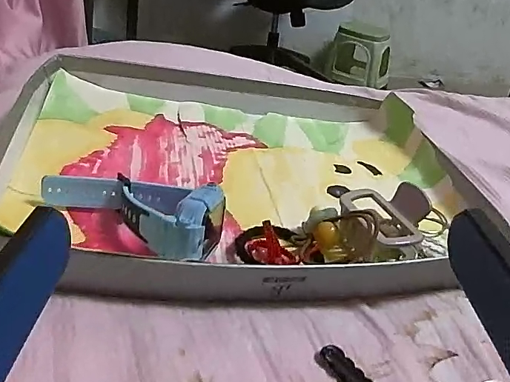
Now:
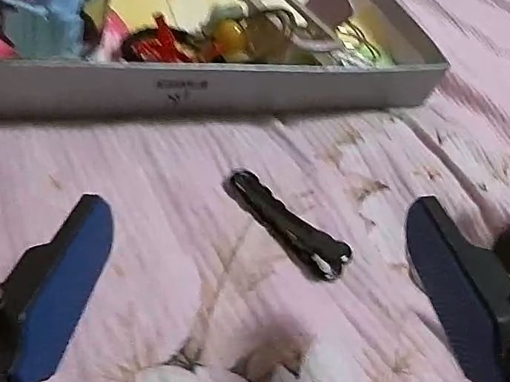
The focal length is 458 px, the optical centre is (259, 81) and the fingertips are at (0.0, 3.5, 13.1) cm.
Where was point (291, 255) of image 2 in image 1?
out of view
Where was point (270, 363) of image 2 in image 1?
out of view
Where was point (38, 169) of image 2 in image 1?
[167, 340]
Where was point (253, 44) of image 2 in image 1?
[347, 240]
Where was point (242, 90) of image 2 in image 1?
[335, 283]
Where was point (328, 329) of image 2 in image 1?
out of view
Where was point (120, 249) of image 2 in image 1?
out of view
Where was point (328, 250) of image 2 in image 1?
out of view
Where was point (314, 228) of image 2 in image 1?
out of view
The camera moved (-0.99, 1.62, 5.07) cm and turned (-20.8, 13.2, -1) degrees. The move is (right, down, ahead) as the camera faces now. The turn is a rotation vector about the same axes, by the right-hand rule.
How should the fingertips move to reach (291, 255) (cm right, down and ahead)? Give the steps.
In image 1: out of view, so can't triangulate
Depth ~ 15.7 cm
Right of the camera ~ 1.1 cm
Down from the camera ~ 6.3 cm
From the fingertips = (right, down, depth) - fingertips = (1.1, 6.3, 15.7) - (0.0, 3.5, 13.1) = (1.1, 2.8, 2.6) cm
If I closed now, would that point be between the fingertips? no
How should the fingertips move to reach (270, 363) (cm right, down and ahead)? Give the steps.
In image 1: out of view, so can't triangulate
Depth ~ 11.4 cm
Right of the camera ~ 0.3 cm
Down from the camera ~ 8.2 cm
From the fingertips = (right, down, depth) - fingertips = (0.3, 8.2, 11.4) - (0.0, 3.5, 13.1) = (0.3, 4.7, -1.7) cm
If I closed now, would that point be between the fingertips? no
